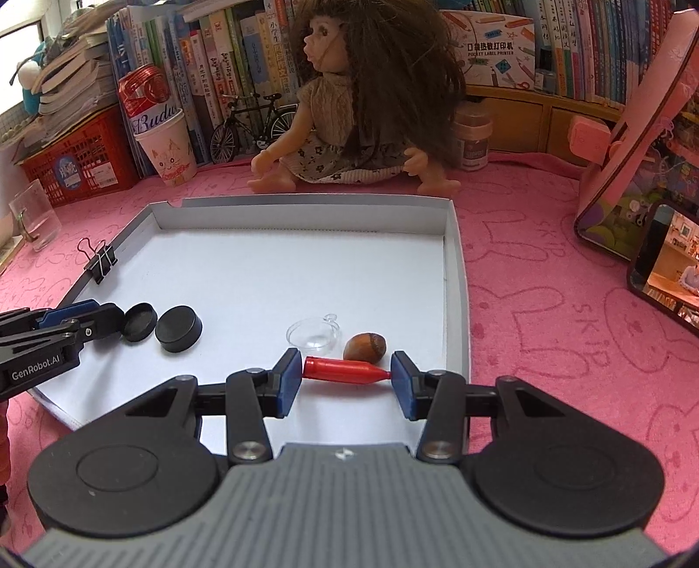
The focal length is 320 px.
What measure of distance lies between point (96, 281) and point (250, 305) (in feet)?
0.537

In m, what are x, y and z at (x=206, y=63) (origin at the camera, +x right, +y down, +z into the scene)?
(-0.201, -0.311, 0.366)

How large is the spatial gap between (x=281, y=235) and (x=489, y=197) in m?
0.204

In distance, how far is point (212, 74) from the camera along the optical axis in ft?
1.256

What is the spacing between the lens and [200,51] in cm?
34.7

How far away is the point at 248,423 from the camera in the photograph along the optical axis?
66mm

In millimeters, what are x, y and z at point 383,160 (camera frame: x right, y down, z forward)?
(38, -117, 309)

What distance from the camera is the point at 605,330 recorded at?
0.558ft

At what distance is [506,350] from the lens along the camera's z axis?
0.176 metres

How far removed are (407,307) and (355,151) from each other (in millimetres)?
188

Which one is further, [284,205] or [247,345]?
[284,205]

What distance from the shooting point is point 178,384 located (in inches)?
3.19

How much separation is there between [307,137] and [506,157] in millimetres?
239

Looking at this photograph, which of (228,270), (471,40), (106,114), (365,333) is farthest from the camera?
(106,114)

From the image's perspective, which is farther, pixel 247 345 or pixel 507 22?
pixel 507 22

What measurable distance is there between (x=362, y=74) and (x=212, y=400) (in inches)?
10.97

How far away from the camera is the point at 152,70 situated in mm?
305

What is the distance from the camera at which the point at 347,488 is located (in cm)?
4.6

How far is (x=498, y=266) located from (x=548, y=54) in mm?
300

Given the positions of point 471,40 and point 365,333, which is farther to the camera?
point 471,40

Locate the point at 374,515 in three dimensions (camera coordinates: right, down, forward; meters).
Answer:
(0.004, 0.036, 0.040)

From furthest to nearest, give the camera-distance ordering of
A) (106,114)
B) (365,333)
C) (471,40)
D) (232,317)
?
(106,114), (471,40), (232,317), (365,333)

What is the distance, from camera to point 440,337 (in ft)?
0.612
